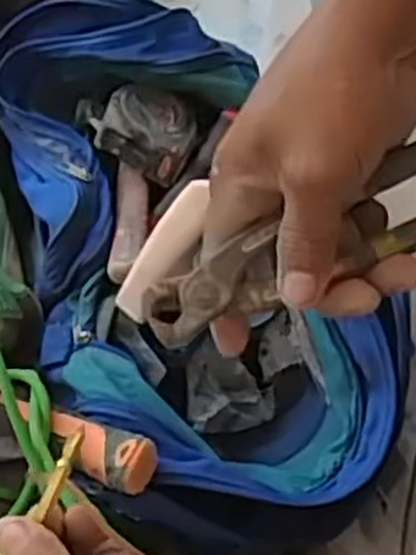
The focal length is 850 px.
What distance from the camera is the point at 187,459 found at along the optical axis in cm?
54.8

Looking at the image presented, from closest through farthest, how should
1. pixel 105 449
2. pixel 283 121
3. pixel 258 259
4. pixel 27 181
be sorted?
pixel 283 121, pixel 258 259, pixel 105 449, pixel 27 181

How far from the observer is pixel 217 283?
36.3cm

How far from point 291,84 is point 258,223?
0.066m

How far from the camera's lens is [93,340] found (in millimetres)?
615

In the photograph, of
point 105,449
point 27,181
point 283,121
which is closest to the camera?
point 283,121

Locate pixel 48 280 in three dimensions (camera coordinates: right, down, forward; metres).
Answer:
(-0.123, 0.002, 0.649)

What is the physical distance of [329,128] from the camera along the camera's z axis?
12.76 inches

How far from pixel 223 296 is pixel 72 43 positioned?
0.383m

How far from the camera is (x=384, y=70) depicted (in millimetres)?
334

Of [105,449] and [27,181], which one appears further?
[27,181]

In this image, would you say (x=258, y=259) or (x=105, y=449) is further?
(x=105, y=449)

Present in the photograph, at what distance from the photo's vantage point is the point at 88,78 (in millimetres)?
705

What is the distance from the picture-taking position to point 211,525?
54.6cm

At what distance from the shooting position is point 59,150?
26.71 inches

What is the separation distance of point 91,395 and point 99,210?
0.500 feet

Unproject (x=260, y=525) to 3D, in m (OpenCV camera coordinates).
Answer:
(0.033, 0.157, 0.548)

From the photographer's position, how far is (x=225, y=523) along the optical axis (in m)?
0.547

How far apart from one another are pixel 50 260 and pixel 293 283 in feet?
1.079

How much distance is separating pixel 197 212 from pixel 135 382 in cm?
12.6

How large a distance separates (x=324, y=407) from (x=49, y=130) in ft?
1.013

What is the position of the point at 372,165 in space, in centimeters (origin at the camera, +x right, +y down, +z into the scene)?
(6.5, -4.5, 34.0)
